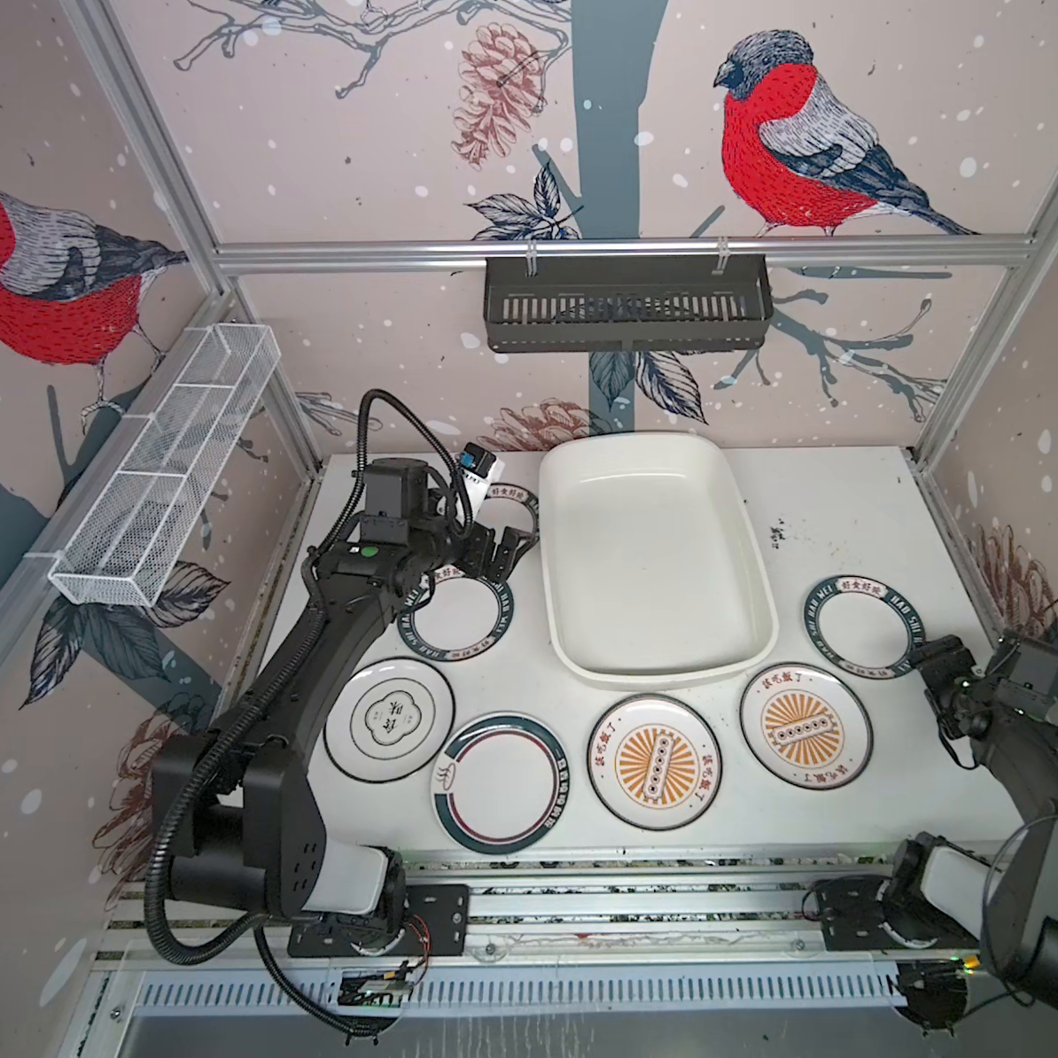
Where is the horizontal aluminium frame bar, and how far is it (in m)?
(972, 250), 0.949 m
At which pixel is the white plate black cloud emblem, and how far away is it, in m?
(388, 719), 0.905 m
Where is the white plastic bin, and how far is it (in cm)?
(655, 571), 105.9 cm
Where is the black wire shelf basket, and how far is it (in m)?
(534, 304), 0.956 m
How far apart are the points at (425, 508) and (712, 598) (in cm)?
52.0
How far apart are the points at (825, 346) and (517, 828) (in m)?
0.895
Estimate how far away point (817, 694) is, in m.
0.923
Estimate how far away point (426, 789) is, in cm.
83.3
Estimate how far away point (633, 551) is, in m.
1.071
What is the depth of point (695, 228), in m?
0.954
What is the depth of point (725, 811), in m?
0.817
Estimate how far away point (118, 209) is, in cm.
78.6
